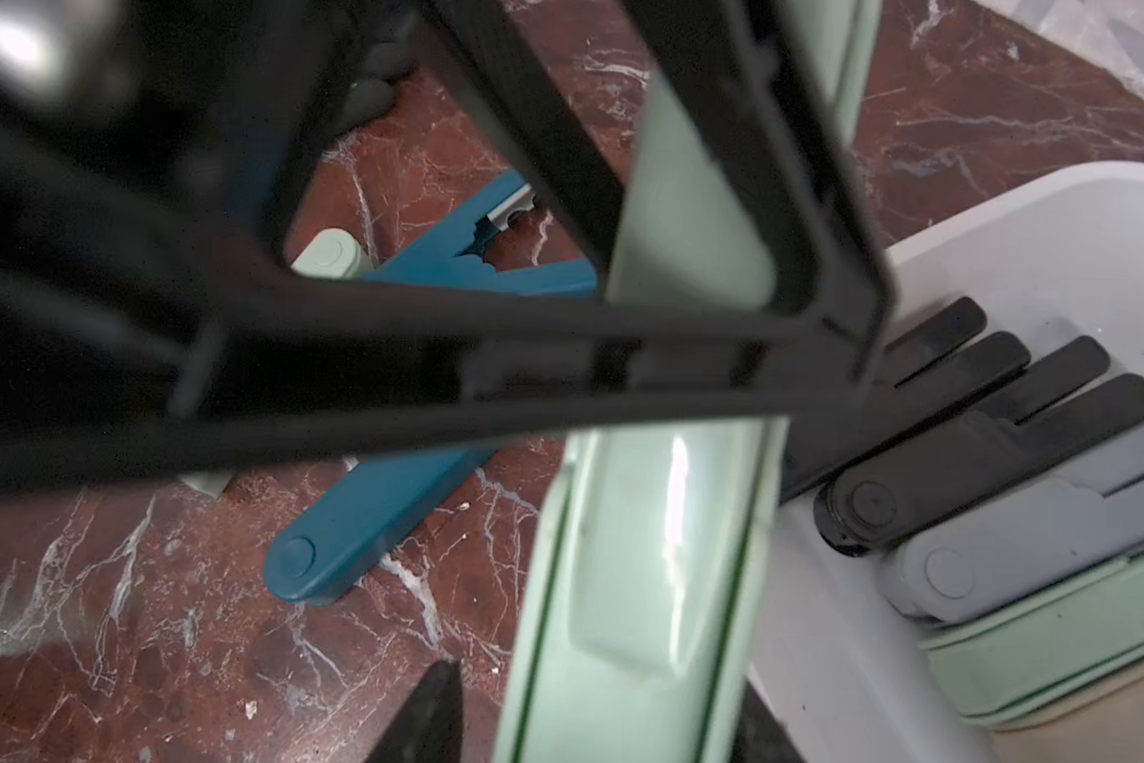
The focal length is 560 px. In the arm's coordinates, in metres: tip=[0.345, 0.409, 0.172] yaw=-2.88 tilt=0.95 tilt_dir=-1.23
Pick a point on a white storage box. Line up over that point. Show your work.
White storage box: at (1120, 253)
Going straight down, the gripper lands at: (579, 686)
Offset right in the picture ≈ 0.218 m
Offset up in the picture ≈ 0.152 m
Picture right, in the arm's axes = (cos(yaw), sin(yaw)) = (cos(-2.88), sin(-2.88)) = (-0.966, -0.259)
Picture up, in the arm's axes = (-sin(yaw), cos(yaw)) = (0.259, -0.966)
Move = offset right × picture right + offset up × picture up = 0.218 × (-0.966, -0.259) + 0.152 × (0.259, -0.966) = (-0.171, -0.203) m
New position = tip + move = (0.345, 0.409) + (-0.171, -0.203) = (0.174, 0.206) m
Length of the move = √((-0.171)² + (-0.203)²) = 0.265 m
Already lined up (within 0.02 m)? 0.265 ≥ 0.02, so no
